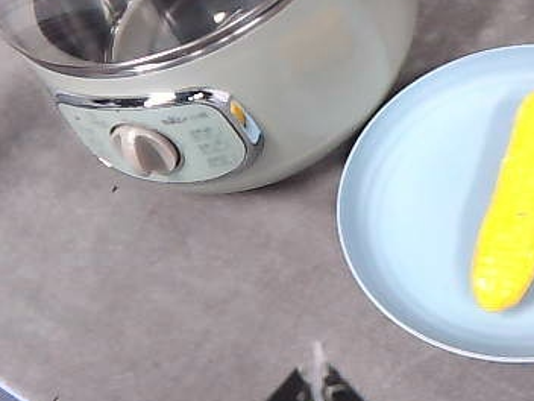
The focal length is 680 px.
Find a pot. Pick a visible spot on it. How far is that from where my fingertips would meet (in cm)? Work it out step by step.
Where the fingertips would meet: pixel (315, 383), depth ≈ 13.4 cm
Pot: pixel (214, 34), depth ≈ 33.2 cm
Ahead = object depth - fingertip depth = 33.2 - 13.4 = 19.8 cm
Right of the fingertips ≈ -4.9 cm
Down from the fingertips ≈ -13.1 cm
Straight-line distance = √(ahead² + right² + down²) = √(19.8² + (-4.9)² + (-13.1)²) = 24.2 cm
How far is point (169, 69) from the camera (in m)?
0.34
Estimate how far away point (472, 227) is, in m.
0.39
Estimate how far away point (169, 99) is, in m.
0.36
